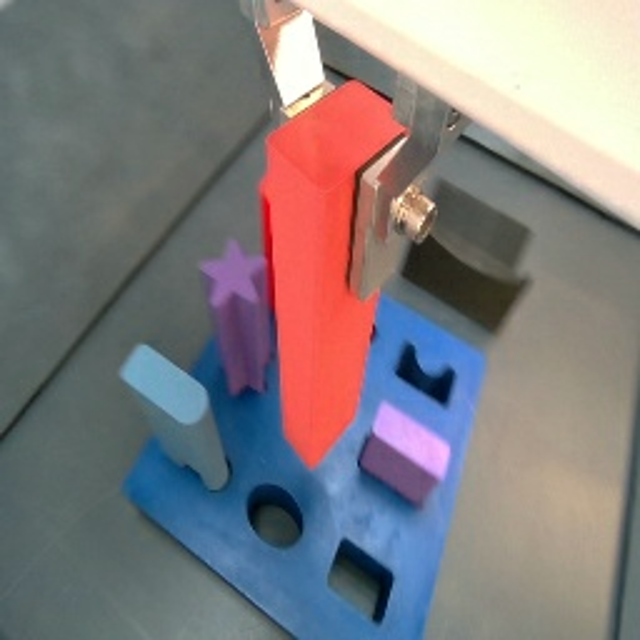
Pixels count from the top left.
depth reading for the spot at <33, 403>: 36.8 centimeters.
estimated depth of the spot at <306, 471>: 30.8 centimeters.
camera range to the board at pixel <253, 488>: 30.2 centimeters.
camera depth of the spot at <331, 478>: 30.7 centimeters.
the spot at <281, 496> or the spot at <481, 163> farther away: The spot at <481, 163>.
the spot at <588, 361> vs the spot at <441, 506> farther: The spot at <588, 361>.
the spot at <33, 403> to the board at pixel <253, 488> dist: 23.2 centimeters.
